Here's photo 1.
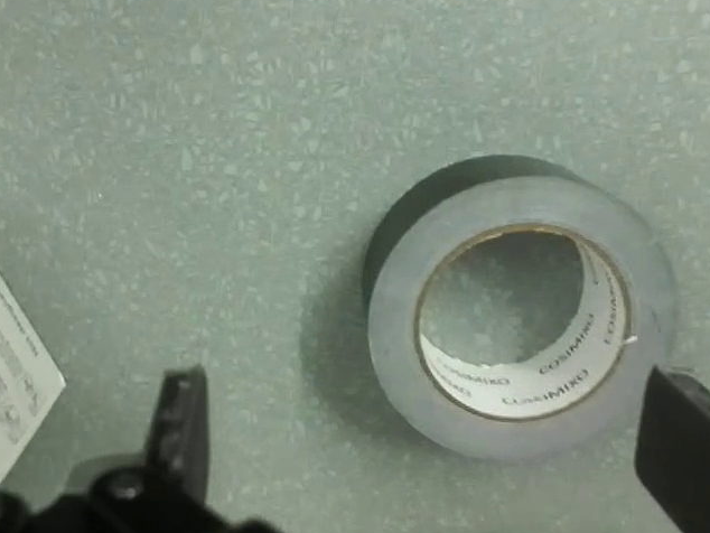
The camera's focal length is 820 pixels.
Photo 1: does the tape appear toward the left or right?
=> right
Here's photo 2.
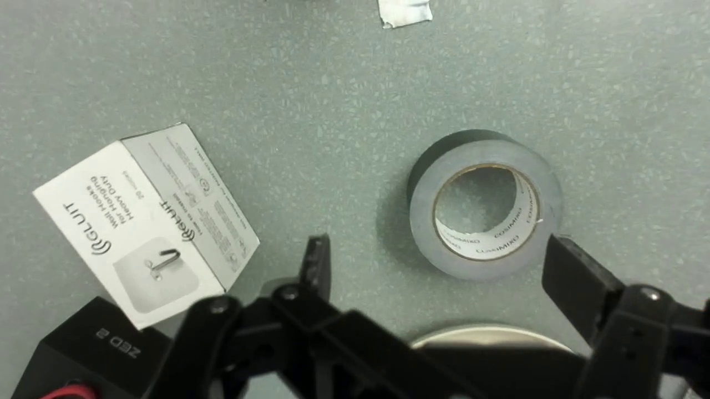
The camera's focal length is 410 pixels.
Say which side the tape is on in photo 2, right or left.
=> right
